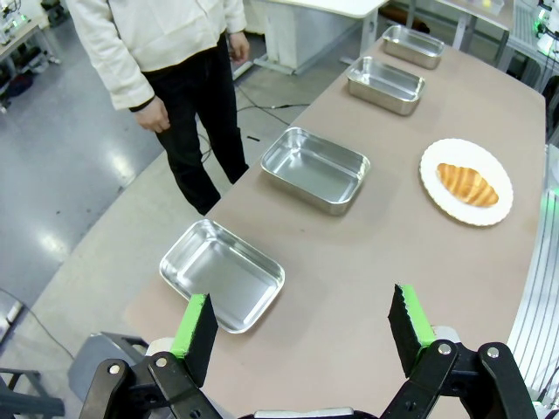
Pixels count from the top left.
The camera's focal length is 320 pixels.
Prompt: Figure out whether the point at (x=471, y=161) or the point at (x=175, y=404) is nearer the camera.
Response: The point at (x=175, y=404), it seems.

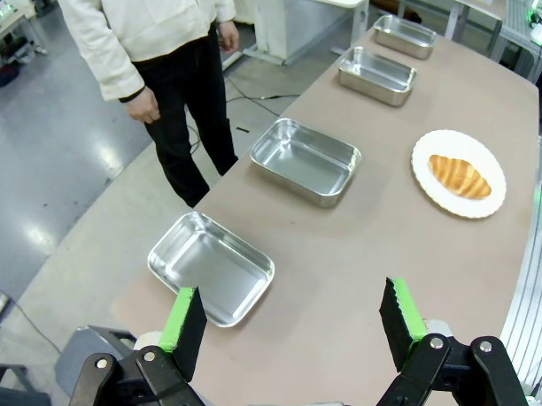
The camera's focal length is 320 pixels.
Prompt: Figure out whether the point at (x=211, y=205) or the point at (x=127, y=97) is nearer the camera.
Response: The point at (x=211, y=205), it seems.

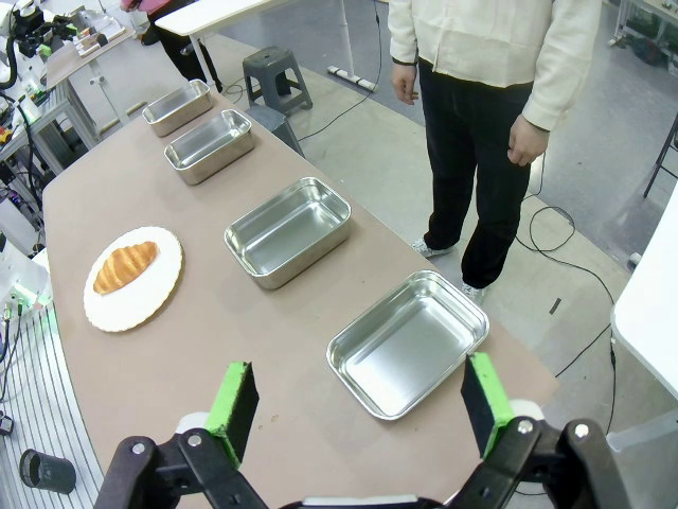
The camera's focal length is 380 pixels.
Prompt: Figure out whether the point at (x=489, y=192) or the point at (x=499, y=22) is nearer the camera.
Response: The point at (x=499, y=22), it seems.

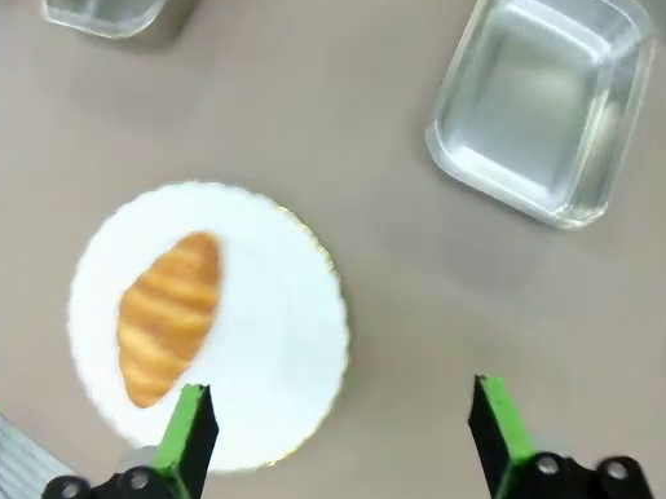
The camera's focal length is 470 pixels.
Prompt: Figure out whether the point at (x=10, y=154) or the point at (x=550, y=466) is nearer the camera.
Response: The point at (x=550, y=466), it seems.

